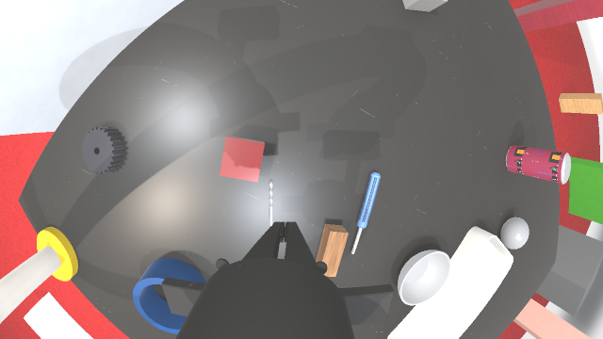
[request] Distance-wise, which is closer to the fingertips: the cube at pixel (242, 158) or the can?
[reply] The cube
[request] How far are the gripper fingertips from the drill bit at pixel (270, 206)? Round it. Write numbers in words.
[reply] Eleven centimetres
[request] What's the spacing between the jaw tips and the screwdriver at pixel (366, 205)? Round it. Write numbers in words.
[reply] Fifteen centimetres
